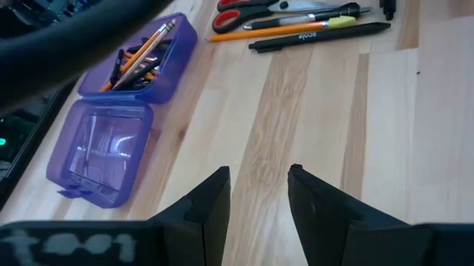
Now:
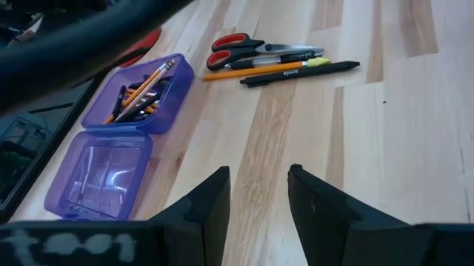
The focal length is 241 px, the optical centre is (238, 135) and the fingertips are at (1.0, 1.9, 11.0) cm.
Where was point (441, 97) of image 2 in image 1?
out of view
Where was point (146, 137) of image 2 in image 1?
[146, 107]
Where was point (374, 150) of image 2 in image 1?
[402, 129]
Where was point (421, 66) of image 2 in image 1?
[466, 30]
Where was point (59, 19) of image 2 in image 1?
out of view
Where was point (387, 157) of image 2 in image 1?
[418, 137]
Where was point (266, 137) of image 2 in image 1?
[277, 110]
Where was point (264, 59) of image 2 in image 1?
[278, 19]
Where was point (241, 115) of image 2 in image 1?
[250, 84]
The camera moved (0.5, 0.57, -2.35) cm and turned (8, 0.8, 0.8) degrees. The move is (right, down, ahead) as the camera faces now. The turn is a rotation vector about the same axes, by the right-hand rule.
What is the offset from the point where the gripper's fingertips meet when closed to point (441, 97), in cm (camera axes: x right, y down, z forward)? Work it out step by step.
Same point in image 1: out of view, so can't triangulate
Depth ~ 19.6 cm
Right of the camera ~ 16.8 cm
Down from the camera ~ -3.1 cm
From the fingertips = (right, down, depth) - fingertips = (16.8, -3.1, 19.6) - (1.0, 1.9, 11.0) = (15.8, -5.0, 8.6) cm
Between the fingers? no
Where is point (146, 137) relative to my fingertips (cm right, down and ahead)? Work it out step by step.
Same point in image 1: (146, 107)
Lens distortion: small
Corrected for the turn = (146, 107) rotated by (-8, -0.8, -0.8) degrees = (143, 142)
Shift in y = 142 - 137 = 5 px, too small to triangulate
Depth ~ 33.1 cm
Right of the camera ~ -12.8 cm
Down from the camera ~ 0.3 cm
From the fingertips = (right, down, depth) - fingertips = (-12.8, 0.3, 33.1) - (1.0, 1.9, 11.0) = (-13.8, -1.6, 22.1) cm
Between the fingers? no
